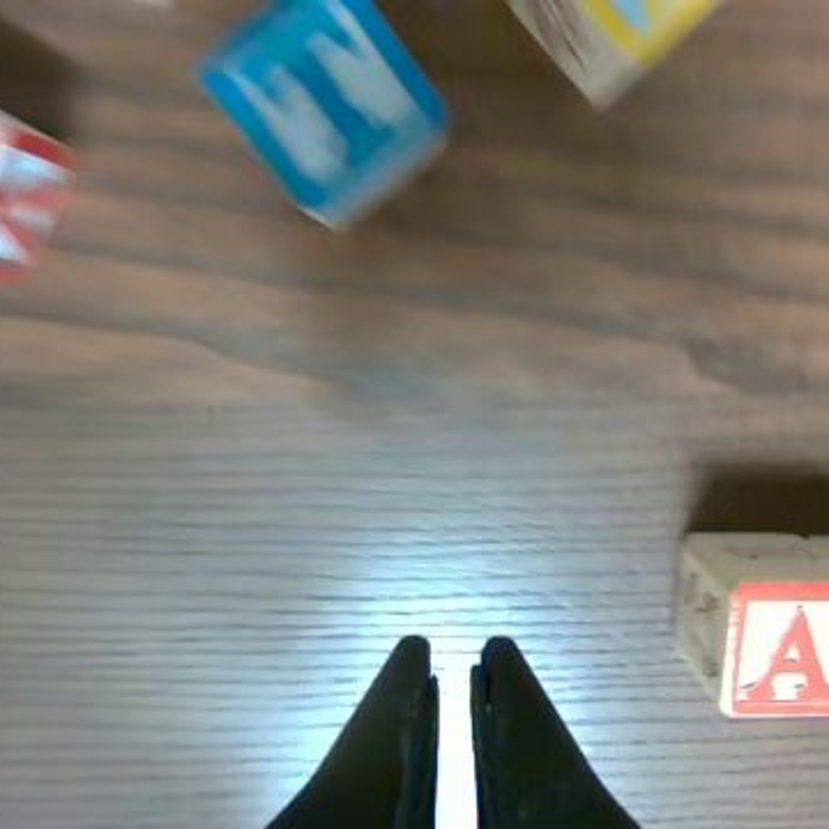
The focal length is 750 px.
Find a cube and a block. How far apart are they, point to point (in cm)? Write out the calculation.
Cube: at (606, 37), depth ≈ 13.0 cm
Block: at (314, 79), depth ≈ 12.6 cm
Gap across the image ≈ 5.1 cm
Depth gap = 13.0 - 12.6 = 0.4 cm
Total distance = √(gap across the image² + depth gap²) = √(5.1² + 0.4²) = 5.1 cm
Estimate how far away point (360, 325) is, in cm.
16.4
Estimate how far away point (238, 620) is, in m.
0.174
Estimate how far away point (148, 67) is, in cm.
15.2
